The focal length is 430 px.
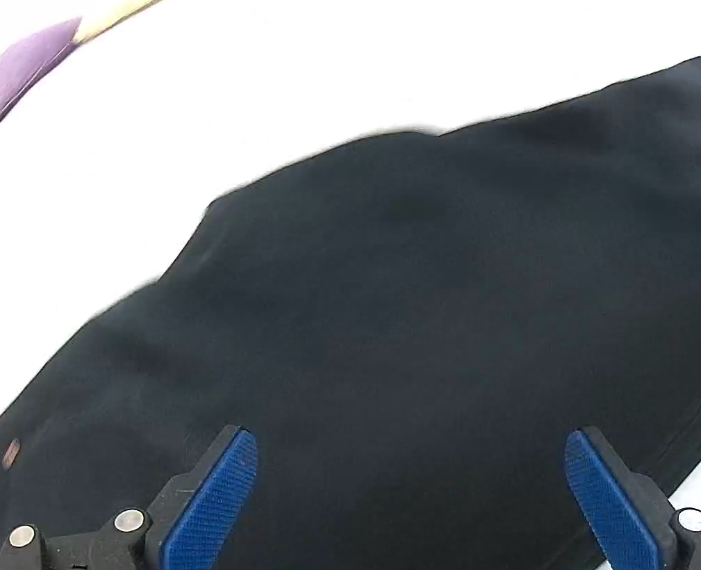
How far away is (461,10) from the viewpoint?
0.427 m

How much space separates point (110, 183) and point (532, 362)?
39.6cm

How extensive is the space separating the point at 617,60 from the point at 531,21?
116 millimetres

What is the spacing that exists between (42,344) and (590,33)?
0.606m

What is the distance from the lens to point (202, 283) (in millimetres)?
231

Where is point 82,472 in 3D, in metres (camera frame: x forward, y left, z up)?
(0.184, 0.150, -0.096)

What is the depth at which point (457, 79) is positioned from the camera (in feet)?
1.109

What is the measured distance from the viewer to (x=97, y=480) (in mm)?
179

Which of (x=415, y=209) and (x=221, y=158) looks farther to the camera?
(x=221, y=158)

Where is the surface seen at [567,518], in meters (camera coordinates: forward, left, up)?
(0.130, -0.080, -0.089)

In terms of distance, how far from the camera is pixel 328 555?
0.142 metres

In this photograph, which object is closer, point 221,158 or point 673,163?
point 673,163

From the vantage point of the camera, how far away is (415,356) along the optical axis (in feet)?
0.579

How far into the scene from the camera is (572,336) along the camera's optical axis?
0.532 ft

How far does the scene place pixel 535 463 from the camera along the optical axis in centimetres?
14.3

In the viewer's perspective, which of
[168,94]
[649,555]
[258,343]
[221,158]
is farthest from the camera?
[168,94]

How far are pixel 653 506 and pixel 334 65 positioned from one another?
0.429 m
